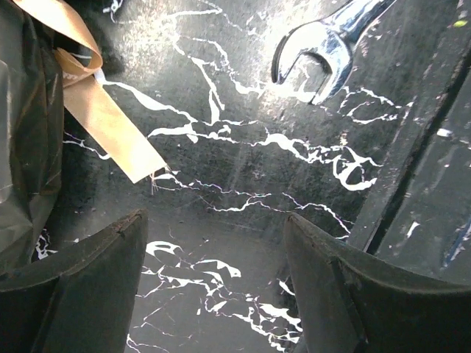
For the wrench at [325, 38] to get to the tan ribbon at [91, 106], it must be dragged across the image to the left.
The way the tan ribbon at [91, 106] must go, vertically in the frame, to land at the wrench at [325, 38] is up.
